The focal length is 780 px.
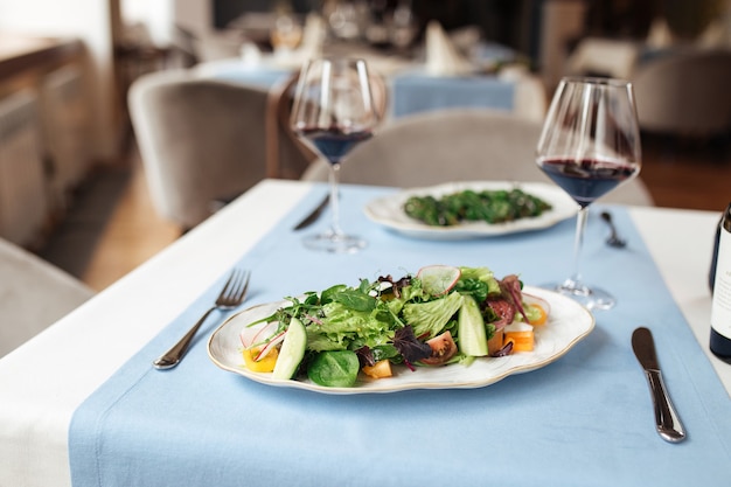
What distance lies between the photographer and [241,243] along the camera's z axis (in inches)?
44.4

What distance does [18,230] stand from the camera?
341 cm

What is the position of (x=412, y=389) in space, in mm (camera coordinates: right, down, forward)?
(41, 127, 675)

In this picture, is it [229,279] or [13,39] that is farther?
[13,39]

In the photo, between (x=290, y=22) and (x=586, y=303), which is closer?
(x=586, y=303)

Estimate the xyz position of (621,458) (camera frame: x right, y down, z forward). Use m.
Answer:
(0.20, 0.17, 0.60)

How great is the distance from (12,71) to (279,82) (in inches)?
45.9

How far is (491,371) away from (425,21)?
9920 mm

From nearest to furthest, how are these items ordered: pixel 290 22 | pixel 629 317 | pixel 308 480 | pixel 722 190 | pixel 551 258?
pixel 308 480, pixel 629 317, pixel 551 258, pixel 722 190, pixel 290 22

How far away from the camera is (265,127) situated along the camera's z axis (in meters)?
2.82

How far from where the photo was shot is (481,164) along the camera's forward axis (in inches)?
74.9

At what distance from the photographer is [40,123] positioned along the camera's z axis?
4.05 metres

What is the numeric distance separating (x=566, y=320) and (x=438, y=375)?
0.19m

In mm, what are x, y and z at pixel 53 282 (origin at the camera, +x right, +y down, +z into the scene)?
(-573, 71, 1423)

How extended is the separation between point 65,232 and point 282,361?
11.4 feet

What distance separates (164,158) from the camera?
8.66ft

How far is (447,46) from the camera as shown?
3.71m

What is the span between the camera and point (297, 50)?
433 centimetres

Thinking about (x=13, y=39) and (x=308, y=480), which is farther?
(x=13, y=39)

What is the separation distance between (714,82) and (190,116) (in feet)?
15.7

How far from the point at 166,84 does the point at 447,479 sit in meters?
2.21

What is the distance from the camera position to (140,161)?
548 centimetres

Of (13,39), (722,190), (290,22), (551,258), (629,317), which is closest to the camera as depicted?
(629,317)
